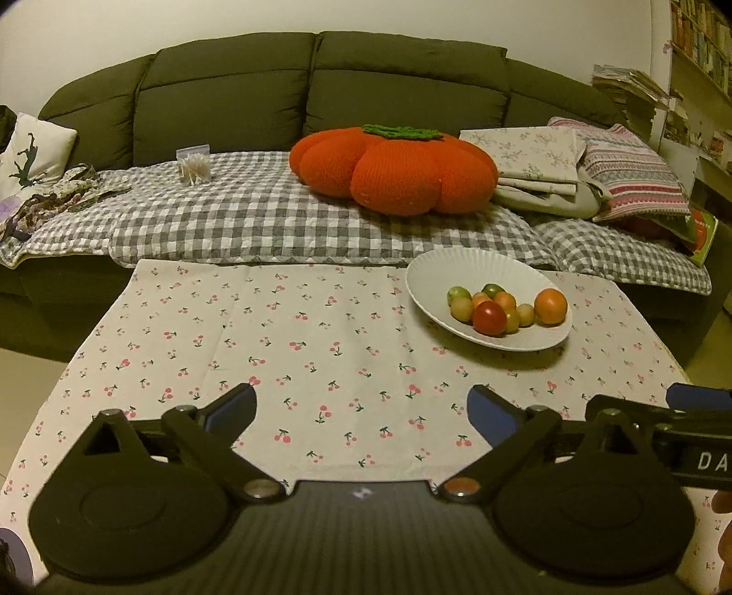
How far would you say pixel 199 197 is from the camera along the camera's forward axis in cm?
50.0

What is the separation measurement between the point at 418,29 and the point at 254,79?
1.882ft

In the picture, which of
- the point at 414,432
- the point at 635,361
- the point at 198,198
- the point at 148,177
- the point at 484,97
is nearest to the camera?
the point at 414,432

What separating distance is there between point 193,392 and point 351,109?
2.800 ft

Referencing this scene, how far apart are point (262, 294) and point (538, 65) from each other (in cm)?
128.1

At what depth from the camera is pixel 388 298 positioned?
1.382ft

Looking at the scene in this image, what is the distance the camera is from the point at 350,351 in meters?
0.343

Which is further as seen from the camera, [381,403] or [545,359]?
[545,359]

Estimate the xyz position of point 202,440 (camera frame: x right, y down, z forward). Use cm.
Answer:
(-4.0, 3.3, 7.5)

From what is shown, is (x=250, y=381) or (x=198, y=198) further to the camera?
(x=198, y=198)

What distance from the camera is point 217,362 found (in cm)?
32.1

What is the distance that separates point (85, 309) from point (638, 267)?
1.099m

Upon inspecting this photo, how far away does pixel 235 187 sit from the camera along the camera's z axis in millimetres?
534

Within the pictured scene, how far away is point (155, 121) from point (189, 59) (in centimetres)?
23.4

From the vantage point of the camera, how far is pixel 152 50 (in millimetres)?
799

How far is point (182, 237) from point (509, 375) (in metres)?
0.472

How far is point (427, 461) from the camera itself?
0.819ft

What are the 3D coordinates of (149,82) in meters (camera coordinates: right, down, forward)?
(-0.693, -0.737, 0.770)

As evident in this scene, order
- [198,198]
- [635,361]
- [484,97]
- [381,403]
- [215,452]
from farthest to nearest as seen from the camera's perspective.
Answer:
[484,97] → [198,198] → [635,361] → [381,403] → [215,452]

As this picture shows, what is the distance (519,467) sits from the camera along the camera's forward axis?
0.219 ft

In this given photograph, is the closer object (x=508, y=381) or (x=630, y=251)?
(x=508, y=381)

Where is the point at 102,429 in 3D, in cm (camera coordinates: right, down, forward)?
(-7.1, 3.3, 7.0)

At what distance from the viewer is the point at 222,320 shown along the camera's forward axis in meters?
0.374
